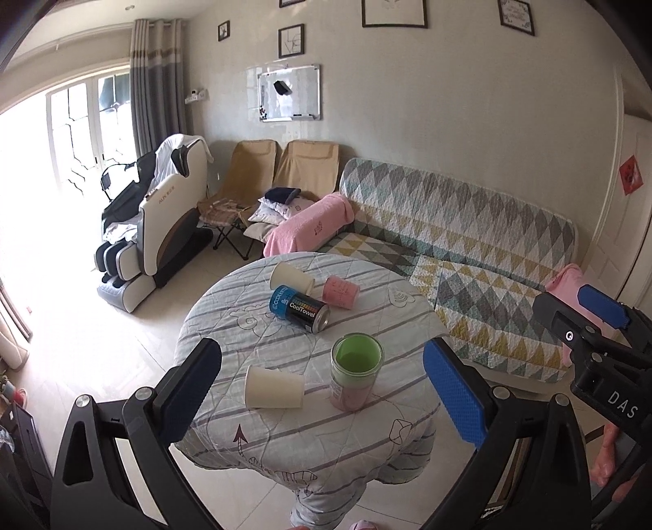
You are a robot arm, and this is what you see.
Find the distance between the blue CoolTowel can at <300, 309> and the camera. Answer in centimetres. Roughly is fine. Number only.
47
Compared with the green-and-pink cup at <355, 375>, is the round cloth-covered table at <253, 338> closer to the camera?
No
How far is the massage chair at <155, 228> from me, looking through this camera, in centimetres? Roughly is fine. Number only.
147
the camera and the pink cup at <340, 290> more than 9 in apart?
Yes
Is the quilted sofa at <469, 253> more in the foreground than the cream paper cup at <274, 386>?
No
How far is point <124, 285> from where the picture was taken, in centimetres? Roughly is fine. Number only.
138
